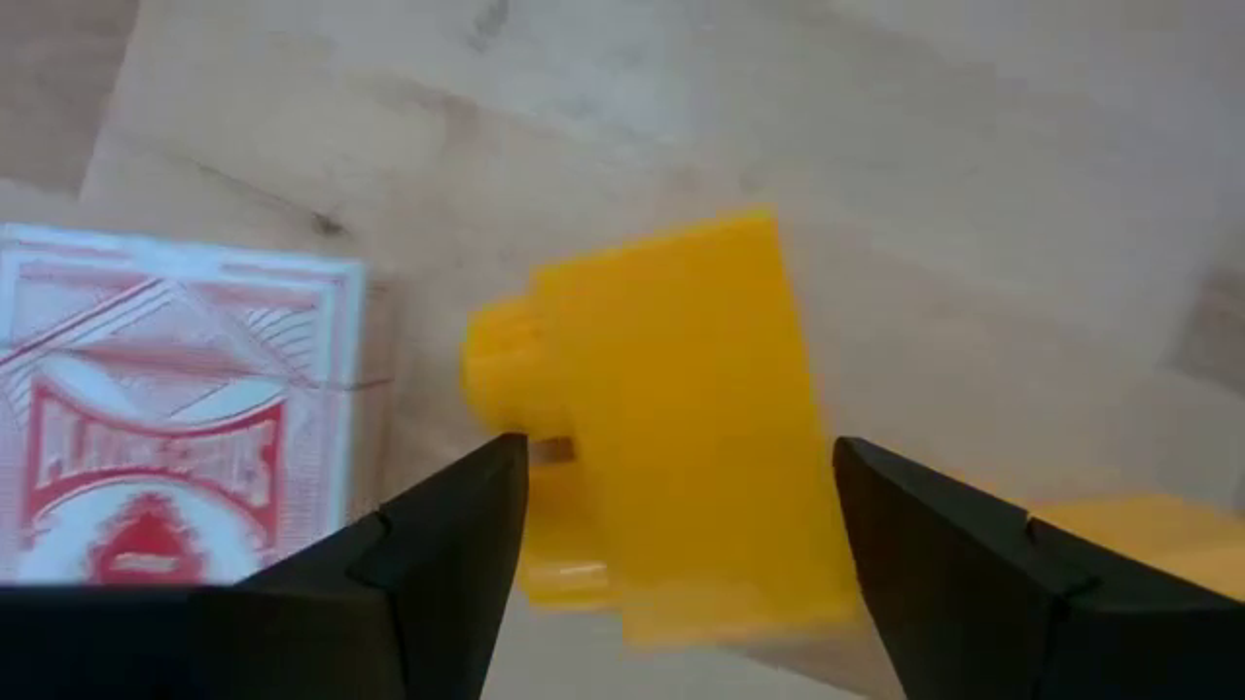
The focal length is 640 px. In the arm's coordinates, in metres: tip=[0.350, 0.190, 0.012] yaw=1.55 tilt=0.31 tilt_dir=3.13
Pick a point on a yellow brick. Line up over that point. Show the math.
Yellow brick: at (672, 411)
Going straight down, the gripper lands at: (682, 459)
Gap right in the picture ~ -0.003 m
Gap up in the picture ~ 0.010 m
Picture right, in the arm's axes = (cos(yaw), sin(yaw)) = (cos(1.55), sin(1.55)) = (0.021, 1.000)
Picture up, in the arm's axes = (-sin(yaw), cos(yaw)) = (-1.000, 0.021)
Move = gap right * picture right + gap up * picture up = -0.003 * (0.021, 1.000) + 0.010 * (-1.000, 0.021) = (-0.010, -0.003) m
Goal = tip + move = (0.350, 0.190) + (-0.010, -0.003) = (0.340, 0.187) m
Length of the move = sqrt((-0.010)**2 + (-0.003)**2) = 0.010 m
Already lined up (within 0.02 m)? 0.010 < 0.02, so yes
